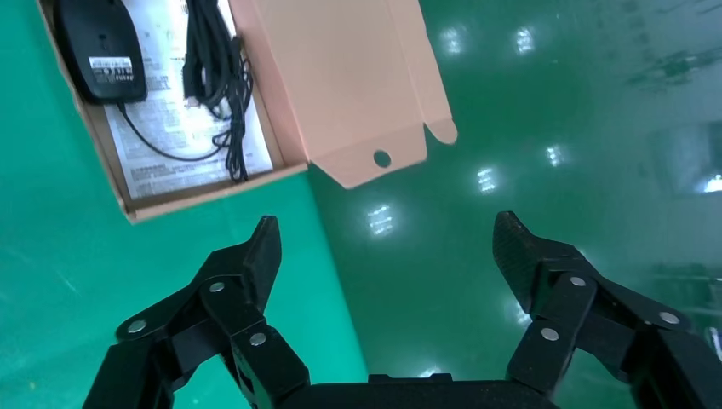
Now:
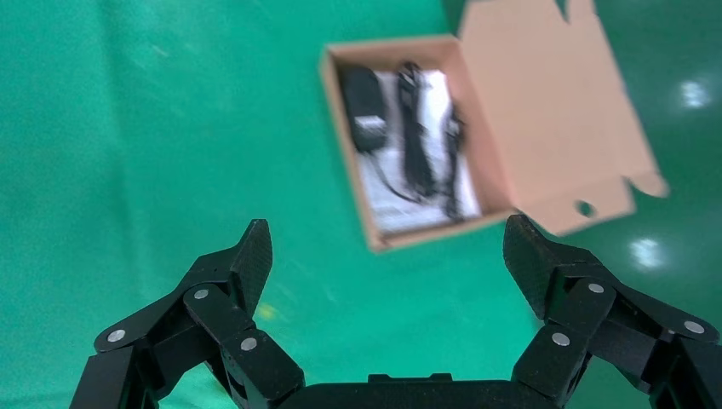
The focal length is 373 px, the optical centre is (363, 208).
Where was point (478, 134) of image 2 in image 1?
[264, 73]
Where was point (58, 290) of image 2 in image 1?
out of view
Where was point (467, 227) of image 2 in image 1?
[256, 181]
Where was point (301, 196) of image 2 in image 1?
[2, 153]
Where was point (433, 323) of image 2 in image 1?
hidden
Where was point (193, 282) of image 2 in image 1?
on the gripper
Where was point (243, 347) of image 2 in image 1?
on the gripper
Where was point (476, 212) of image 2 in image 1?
[268, 165]
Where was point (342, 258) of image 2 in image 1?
[82, 233]
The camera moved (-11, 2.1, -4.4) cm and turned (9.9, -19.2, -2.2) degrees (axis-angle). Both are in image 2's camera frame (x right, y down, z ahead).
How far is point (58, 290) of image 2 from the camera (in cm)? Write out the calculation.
Match in image 1: out of view, so can't triangulate
Estimated depth ≈ 34.6 cm
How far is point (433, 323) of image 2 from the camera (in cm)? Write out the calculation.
Match in image 1: hidden, so can't triangulate
Estimated depth ≈ 44.8 cm
